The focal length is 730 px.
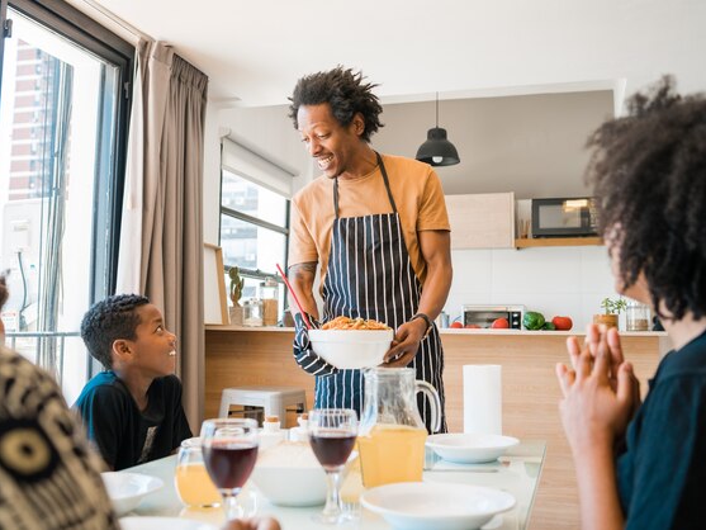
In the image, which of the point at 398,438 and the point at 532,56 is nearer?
the point at 398,438

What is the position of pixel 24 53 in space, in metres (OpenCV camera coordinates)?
(-1.41, -0.90, 3.13)

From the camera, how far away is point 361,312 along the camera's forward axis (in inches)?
80.0

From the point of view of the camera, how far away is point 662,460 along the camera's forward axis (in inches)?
25.3

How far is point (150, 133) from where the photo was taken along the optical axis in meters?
3.59

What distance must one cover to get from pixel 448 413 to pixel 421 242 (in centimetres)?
185

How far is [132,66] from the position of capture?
3.71m

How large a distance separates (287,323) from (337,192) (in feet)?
7.38

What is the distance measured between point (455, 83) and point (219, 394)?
2.25m

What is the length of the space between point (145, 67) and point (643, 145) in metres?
3.30

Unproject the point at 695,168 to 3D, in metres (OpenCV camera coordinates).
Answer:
(0.33, -0.09, 0.71)

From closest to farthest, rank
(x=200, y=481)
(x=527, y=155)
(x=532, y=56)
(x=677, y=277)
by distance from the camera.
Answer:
(x=677, y=277) < (x=200, y=481) < (x=532, y=56) < (x=527, y=155)

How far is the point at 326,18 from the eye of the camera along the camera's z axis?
11.0 feet

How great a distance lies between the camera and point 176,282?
3.79 meters

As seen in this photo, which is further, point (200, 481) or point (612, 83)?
point (612, 83)

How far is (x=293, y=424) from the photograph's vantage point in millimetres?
4009

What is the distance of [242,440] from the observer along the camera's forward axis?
2.86 feet

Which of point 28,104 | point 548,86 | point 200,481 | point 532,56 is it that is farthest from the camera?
point 548,86

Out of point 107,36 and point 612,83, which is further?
point 612,83

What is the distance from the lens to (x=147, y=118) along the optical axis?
361 cm

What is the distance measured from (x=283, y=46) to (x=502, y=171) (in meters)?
3.33

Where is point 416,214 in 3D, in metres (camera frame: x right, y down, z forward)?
(0.18, -0.14, 2.03)

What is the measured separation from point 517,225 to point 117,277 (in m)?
3.80
